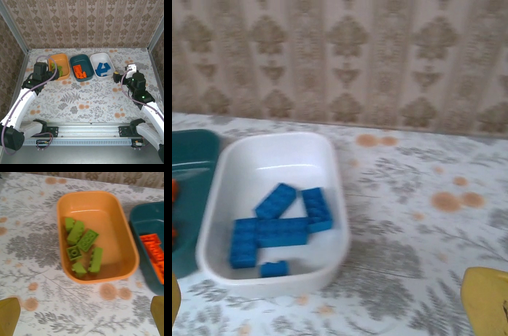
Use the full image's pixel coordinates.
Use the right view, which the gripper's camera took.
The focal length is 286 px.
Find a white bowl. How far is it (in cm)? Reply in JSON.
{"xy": [279, 142], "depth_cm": 45.2}
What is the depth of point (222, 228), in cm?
36.2
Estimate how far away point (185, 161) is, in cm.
49.5
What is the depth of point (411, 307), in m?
0.313
